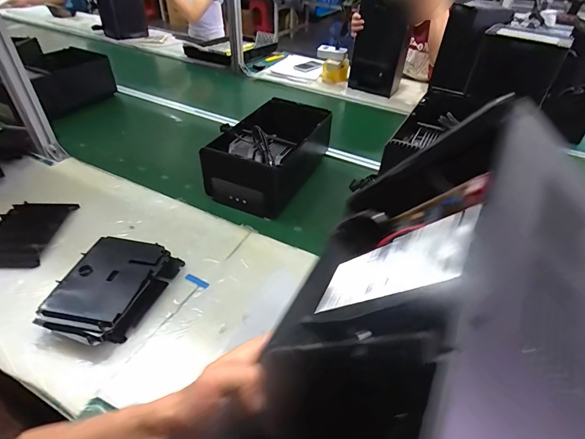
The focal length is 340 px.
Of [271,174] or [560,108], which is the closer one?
[271,174]

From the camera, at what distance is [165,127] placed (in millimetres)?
1365

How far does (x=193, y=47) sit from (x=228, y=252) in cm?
131.4

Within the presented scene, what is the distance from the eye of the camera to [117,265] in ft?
2.00

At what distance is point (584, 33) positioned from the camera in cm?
102.2

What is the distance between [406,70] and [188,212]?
1240mm

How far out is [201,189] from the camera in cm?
89.6

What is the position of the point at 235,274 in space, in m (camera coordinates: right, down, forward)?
(-0.110, 0.107, 0.664)

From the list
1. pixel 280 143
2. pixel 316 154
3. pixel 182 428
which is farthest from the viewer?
pixel 316 154

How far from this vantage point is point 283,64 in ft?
5.42

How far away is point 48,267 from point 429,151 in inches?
28.33

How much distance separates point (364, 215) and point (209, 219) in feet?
1.68

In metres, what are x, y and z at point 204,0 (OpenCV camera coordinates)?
(-0.518, -1.292, 2.084)

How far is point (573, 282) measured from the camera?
19.0cm

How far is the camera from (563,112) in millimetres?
1072

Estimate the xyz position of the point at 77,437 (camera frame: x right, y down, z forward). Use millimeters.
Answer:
(-191, 194, 308)

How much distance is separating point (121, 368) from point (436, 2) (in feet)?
6.26

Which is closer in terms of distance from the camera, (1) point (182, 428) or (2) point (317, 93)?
(1) point (182, 428)

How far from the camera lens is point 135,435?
282 millimetres

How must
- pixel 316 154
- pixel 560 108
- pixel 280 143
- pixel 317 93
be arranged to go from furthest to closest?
pixel 317 93 > pixel 560 108 > pixel 316 154 > pixel 280 143

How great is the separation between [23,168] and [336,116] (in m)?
1.17

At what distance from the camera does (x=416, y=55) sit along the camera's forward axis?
58.69 inches

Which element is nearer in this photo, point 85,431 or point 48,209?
point 85,431
